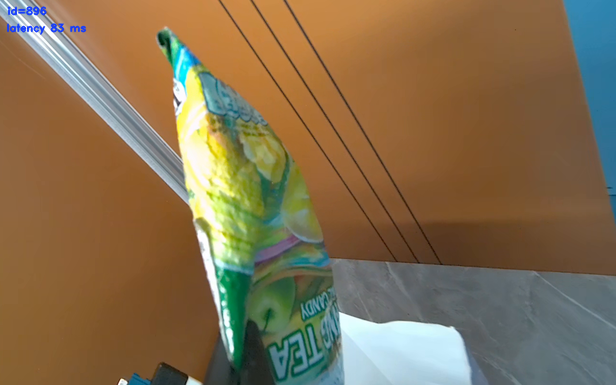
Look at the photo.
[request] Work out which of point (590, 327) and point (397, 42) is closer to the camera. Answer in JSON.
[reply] {"estimate": "point (397, 42)"}
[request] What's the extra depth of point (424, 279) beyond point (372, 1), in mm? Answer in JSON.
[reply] {"estimate_mm": 300}
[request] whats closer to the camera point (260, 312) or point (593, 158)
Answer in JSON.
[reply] {"estimate": "point (260, 312)"}
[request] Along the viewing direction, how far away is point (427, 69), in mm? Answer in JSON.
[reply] {"estimate_mm": 359}
